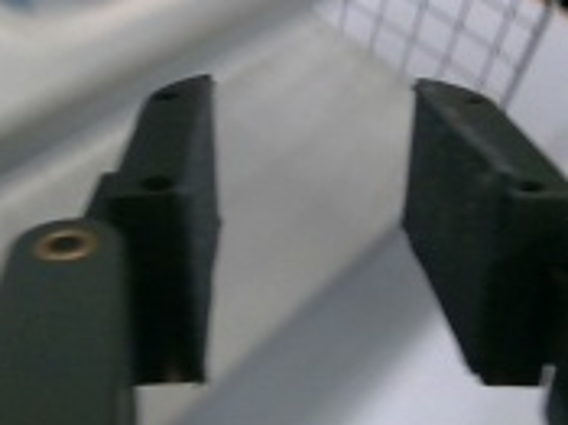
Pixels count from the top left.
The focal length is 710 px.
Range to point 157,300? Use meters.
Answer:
0.093 m
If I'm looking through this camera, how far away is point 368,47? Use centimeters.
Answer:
46.5 cm
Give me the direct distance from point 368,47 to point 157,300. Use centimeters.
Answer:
39.8 cm
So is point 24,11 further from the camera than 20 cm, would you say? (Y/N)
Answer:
N
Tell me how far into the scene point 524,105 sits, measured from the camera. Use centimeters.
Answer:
46.4 cm
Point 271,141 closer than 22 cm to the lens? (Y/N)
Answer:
N
